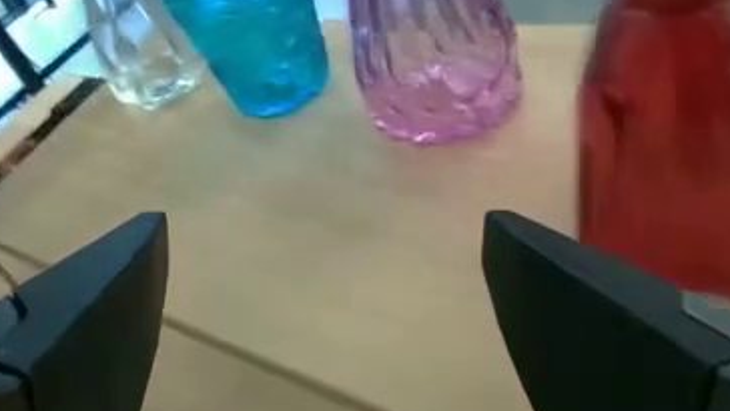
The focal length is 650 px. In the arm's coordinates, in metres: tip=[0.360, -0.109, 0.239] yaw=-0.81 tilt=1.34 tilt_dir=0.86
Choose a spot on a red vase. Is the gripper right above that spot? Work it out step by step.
Red vase: at (710, 65)
Spot straight below the gripper: below the image
Gap right in the image ≈ 0.082 m
Gap up in the image ≈ 0.049 m
Image right, in the arm's axes = (cos(yaw), sin(yaw)) = (cos(-0.81), sin(-0.81)) = (0.689, -0.724)
Image up, in the arm's axes = (-sin(yaw), cos(yaw)) = (0.724, 0.689)
Move = gap right × image right + gap up × image up = 0.082 × (0.689, -0.724) + 0.049 × (0.724, 0.689) = (0.092, -0.026) m
Target = tip + move = (0.360, -0.109) + (0.092, -0.026) = (0.452, -0.135) m
Length of the move = √(0.092² + (-0.026)²) = 0.096 m
Lined up (within 0.02 m)? 0.096 ≥ 0.02, so no
